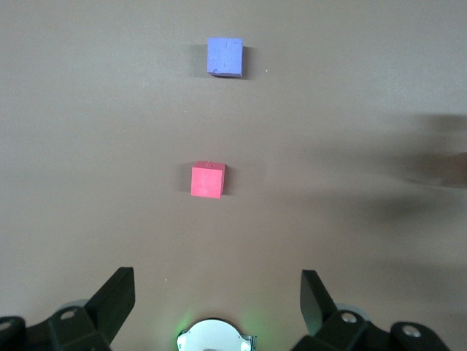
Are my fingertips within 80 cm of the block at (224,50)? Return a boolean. true
